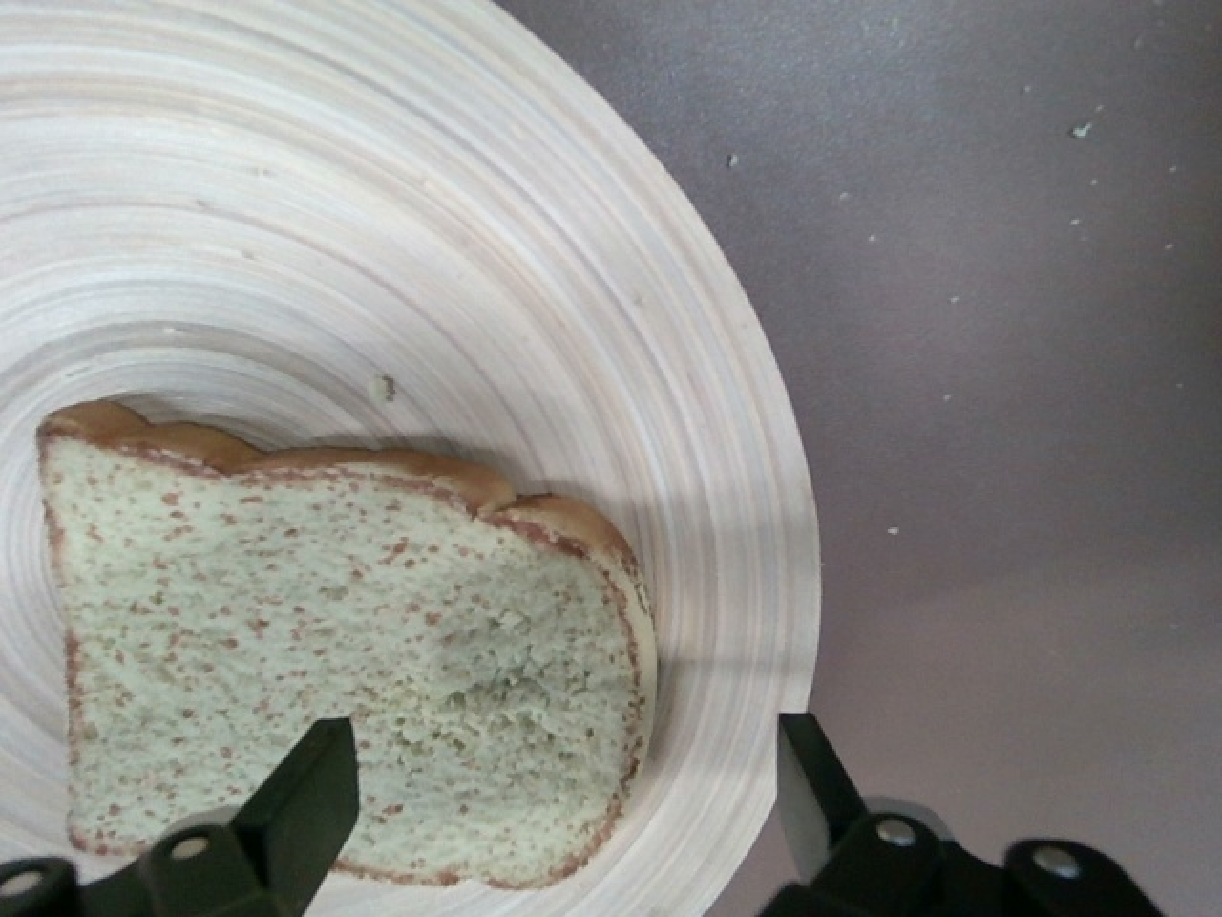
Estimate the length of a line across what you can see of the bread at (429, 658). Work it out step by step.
Real size ≈ 13.2 cm
Opposite edges: (68, 624), (654, 680)
Apparent size = √((654 - 68)² + (680 - 624)²) = 589 px
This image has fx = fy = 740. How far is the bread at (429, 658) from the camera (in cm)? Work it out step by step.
Depth = focal length · real size / apparent size = 740 · 13.2 / 589 = 16.6 cm
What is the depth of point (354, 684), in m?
0.171
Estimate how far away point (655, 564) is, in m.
0.166
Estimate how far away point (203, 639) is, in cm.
16.7
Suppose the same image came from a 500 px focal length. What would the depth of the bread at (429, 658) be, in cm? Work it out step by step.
Depth = focal length · real size / apparent size = 500 · 13.2 / 589 = 11.2 cm
